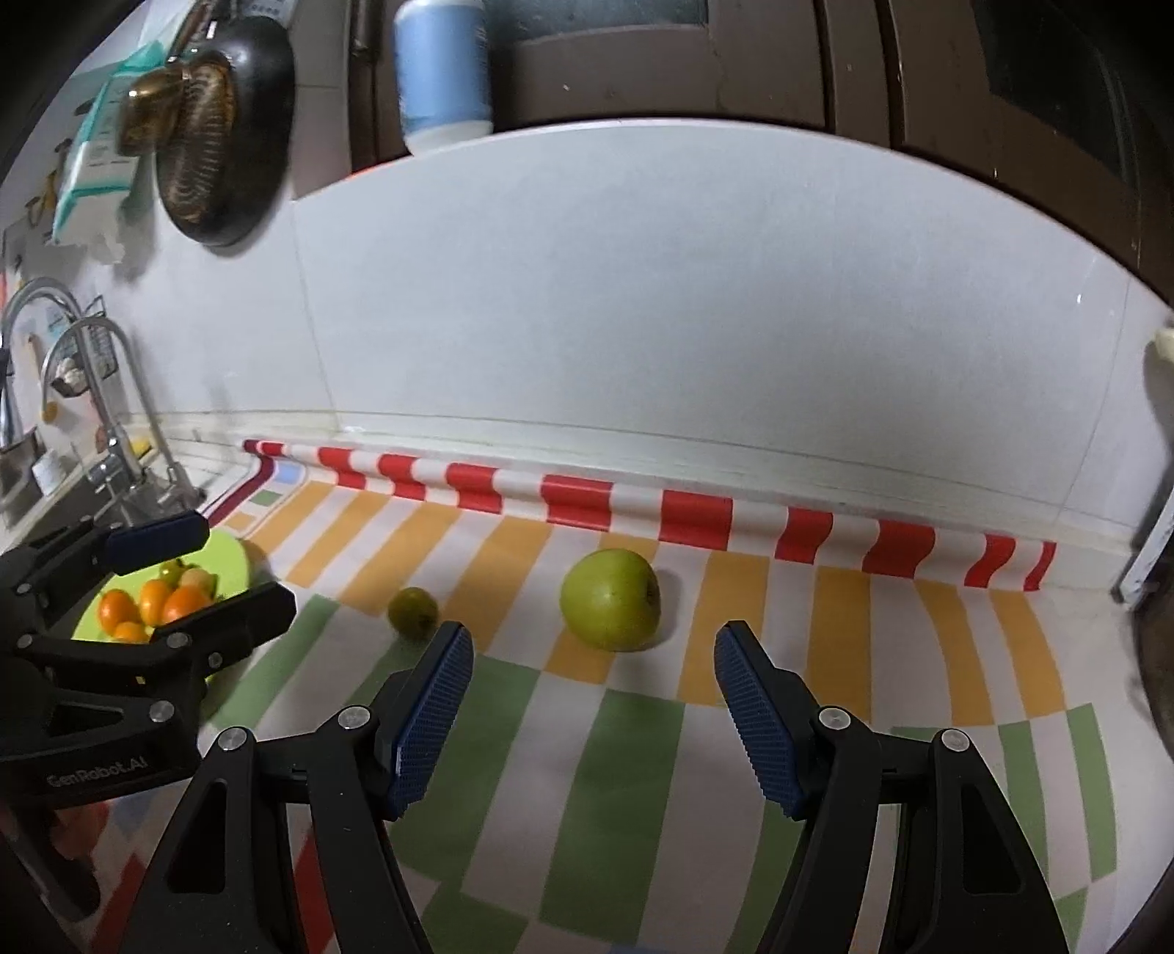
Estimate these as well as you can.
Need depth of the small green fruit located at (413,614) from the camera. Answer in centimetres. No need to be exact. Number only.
22
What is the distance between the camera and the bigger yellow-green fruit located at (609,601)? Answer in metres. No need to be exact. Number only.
0.20
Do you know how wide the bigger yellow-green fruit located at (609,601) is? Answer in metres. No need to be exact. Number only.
0.05
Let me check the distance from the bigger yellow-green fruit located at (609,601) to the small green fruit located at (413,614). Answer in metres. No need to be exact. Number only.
0.10
